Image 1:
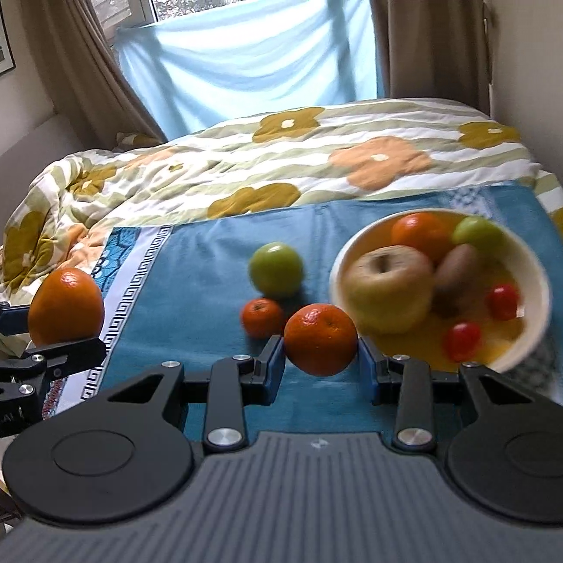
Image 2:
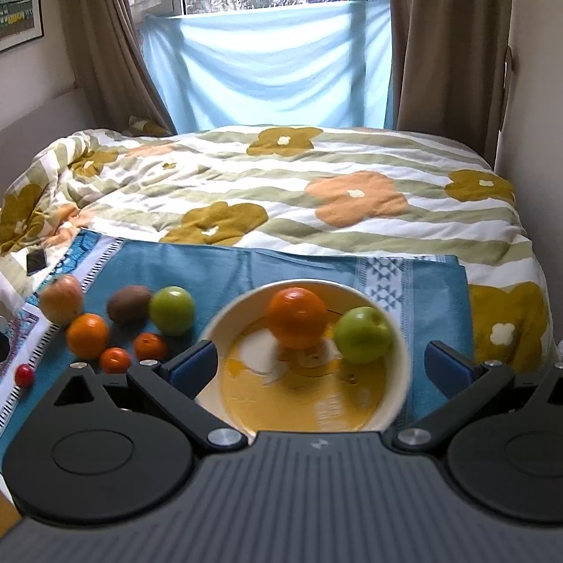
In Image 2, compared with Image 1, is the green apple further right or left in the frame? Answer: right
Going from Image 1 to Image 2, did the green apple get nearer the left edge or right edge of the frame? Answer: right edge
